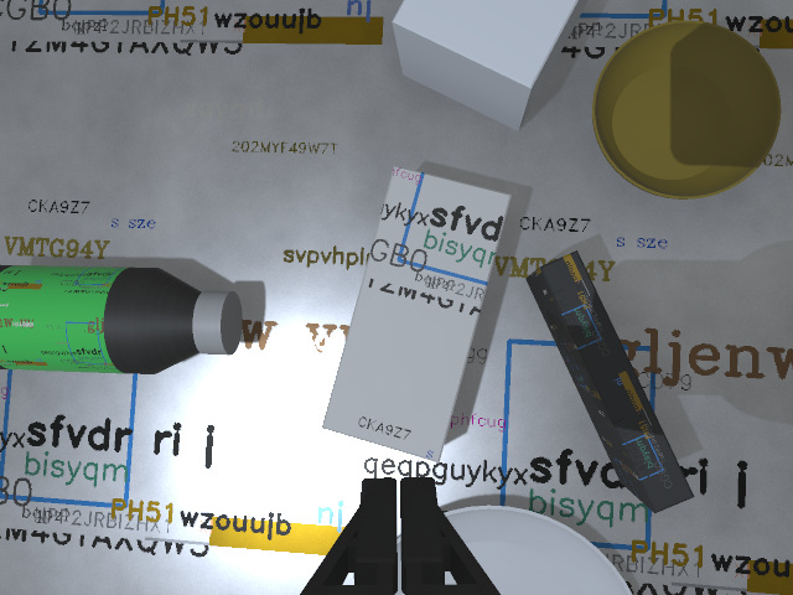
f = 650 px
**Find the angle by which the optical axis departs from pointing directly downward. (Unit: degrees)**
Roughly 6 degrees

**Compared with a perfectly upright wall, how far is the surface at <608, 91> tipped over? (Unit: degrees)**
Roughly 39 degrees

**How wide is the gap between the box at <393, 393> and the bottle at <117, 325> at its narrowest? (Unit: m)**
Roughly 0.053 m

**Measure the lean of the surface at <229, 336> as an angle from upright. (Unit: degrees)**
Roughly 0 degrees

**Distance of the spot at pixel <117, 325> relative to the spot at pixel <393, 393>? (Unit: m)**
Roughly 0.125 m

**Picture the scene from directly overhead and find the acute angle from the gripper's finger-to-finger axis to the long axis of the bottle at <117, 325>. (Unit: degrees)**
Roughly 2 degrees

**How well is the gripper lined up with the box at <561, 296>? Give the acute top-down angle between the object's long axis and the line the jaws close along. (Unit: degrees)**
Roughly 67 degrees

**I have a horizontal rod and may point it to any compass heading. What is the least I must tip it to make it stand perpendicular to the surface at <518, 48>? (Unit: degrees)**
Roughly 90 degrees

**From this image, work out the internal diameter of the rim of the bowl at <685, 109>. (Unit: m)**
Roughly 0.080 m

